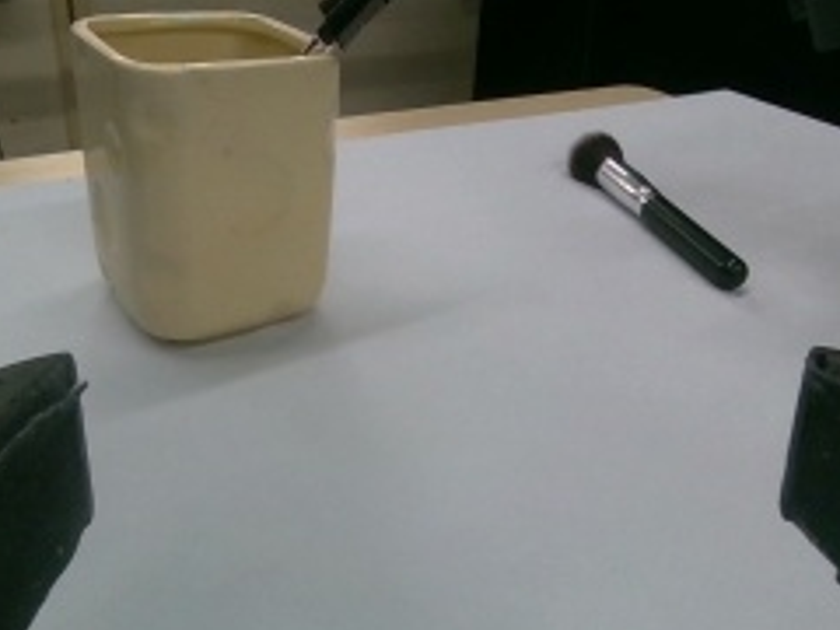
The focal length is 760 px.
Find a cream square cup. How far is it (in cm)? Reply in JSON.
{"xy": [208, 103], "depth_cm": 24.4}
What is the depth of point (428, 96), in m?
1.93
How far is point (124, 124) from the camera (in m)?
0.25
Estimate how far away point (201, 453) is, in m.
0.25
